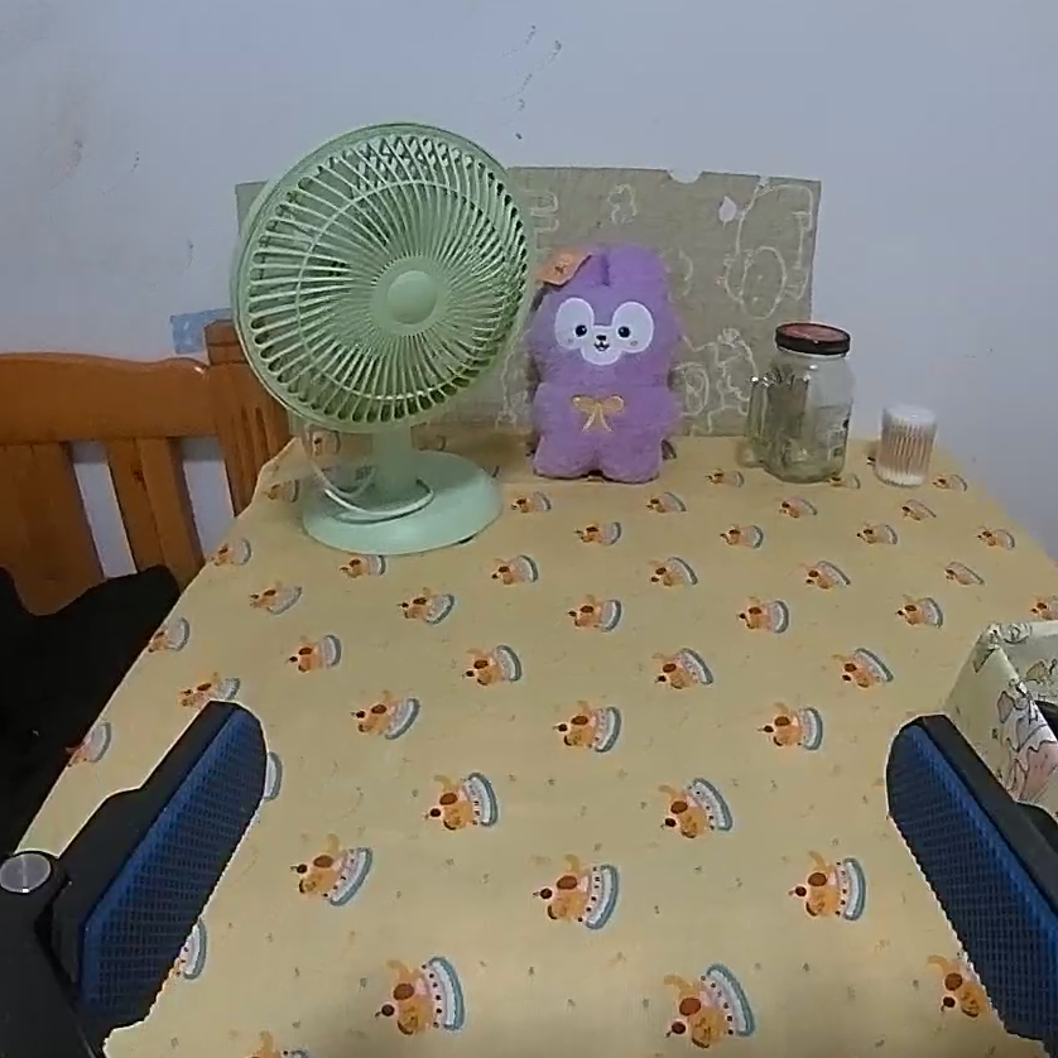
Along its longest axis, the purple plush toy measures 222mm.
The purple plush toy has a width of 126mm.
